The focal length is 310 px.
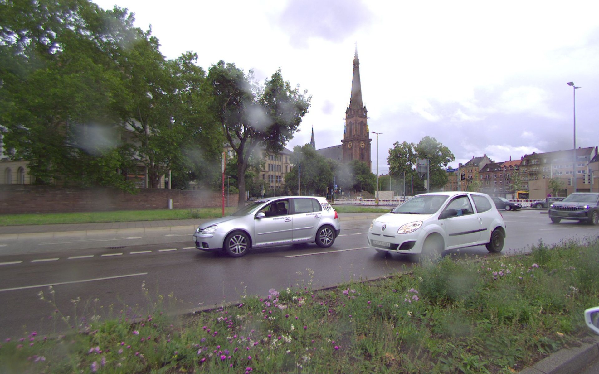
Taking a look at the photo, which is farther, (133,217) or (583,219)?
(583,219)

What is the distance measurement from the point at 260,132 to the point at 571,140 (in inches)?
1257

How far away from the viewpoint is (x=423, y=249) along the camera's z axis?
690 centimetres

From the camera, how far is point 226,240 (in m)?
7.62

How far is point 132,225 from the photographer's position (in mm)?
13156

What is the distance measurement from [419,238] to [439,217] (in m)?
0.63

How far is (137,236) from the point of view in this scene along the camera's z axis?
37.1ft

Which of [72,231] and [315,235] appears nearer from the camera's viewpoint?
[315,235]

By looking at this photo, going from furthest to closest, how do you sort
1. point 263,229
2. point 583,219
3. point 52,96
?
point 52,96 → point 583,219 → point 263,229

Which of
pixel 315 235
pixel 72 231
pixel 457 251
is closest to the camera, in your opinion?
pixel 457 251

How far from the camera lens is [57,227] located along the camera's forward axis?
1193 centimetres

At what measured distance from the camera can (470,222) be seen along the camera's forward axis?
7126mm

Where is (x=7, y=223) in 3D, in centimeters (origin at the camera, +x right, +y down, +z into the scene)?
(-1230, 140, 1284)

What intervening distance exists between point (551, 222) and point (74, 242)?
65.2 feet

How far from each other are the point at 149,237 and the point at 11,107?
1783 centimetres

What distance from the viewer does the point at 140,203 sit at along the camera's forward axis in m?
33.8

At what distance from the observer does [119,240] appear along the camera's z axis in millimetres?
10574

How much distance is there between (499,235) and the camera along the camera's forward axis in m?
7.70

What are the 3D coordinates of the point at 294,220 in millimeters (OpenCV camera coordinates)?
(-205, 810, 8240)

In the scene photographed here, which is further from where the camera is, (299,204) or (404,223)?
(299,204)

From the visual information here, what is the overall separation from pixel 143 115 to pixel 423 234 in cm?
4033

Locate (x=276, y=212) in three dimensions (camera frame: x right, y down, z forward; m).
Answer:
(-0.65, 0.57, 8.04)

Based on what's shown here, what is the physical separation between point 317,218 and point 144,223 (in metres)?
8.65
